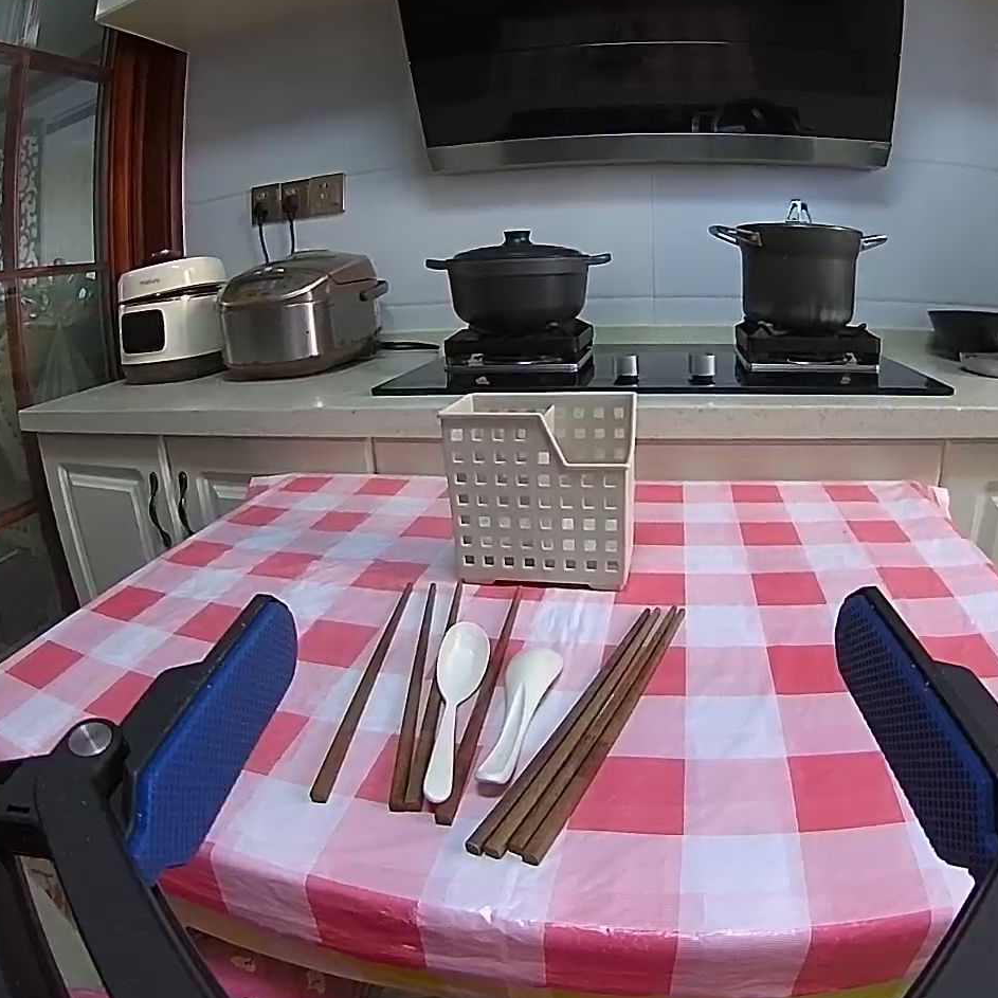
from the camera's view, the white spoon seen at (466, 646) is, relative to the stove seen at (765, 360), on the left.
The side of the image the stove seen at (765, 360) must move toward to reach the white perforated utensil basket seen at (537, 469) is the left.
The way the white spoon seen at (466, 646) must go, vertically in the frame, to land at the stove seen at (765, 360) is up.
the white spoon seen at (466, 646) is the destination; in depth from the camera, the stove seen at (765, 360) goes closer
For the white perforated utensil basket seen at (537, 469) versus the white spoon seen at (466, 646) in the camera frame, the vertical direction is up.
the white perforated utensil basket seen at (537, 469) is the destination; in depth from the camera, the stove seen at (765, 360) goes closer
